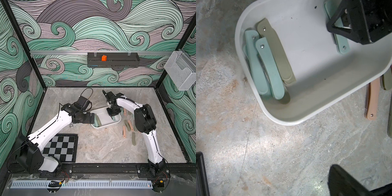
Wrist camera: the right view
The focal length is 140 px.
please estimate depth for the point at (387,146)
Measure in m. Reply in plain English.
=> The depth is 0.396 meters.
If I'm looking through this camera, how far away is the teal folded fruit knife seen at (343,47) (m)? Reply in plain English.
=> Approximately 0.299 meters.
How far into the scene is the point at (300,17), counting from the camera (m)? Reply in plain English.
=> Estimated at 0.256 meters.
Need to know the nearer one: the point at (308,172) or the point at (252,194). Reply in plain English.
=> The point at (252,194) is closer.
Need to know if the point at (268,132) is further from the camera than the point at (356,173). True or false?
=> False
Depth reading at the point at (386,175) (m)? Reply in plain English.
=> Around 0.407 meters.
